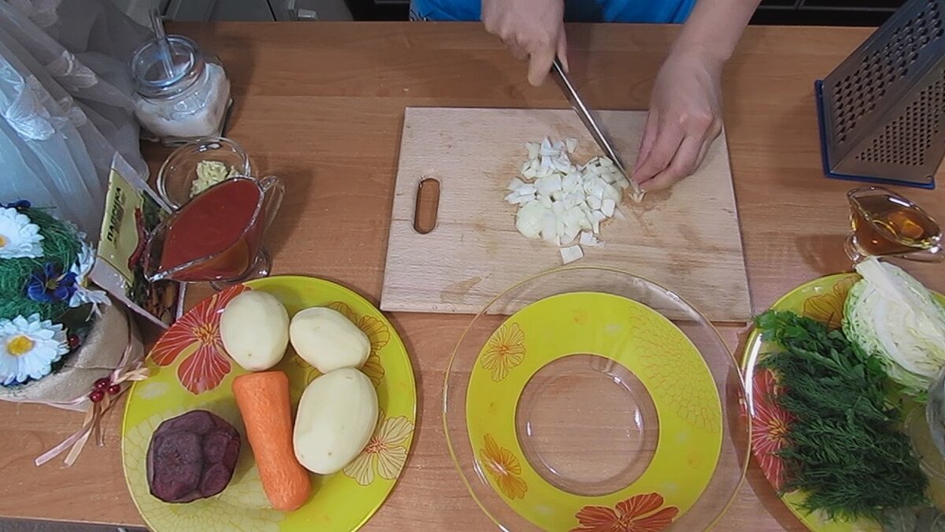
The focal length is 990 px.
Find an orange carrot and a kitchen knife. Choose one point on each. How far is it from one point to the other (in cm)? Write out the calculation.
Orange carrot: at (272, 437), depth ≈ 80.5 cm
Kitchen knife: at (592, 126), depth ≈ 94.1 cm
Difference across the image ≈ 38.8 cm
Depth difference = 94.1 - 80.5 = 13.6 cm
Total distance = sqrt(difference across the image^2 + depth difference^2) = sqrt(38.8^2 + 13.6^2) = 41.1 cm
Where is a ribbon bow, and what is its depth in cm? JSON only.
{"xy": [98, 406], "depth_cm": 85.2}
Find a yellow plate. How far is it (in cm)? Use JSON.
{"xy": [209, 390], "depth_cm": 86.1}
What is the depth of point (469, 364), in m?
0.865
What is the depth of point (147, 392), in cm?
85.7
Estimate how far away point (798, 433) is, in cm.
79.9
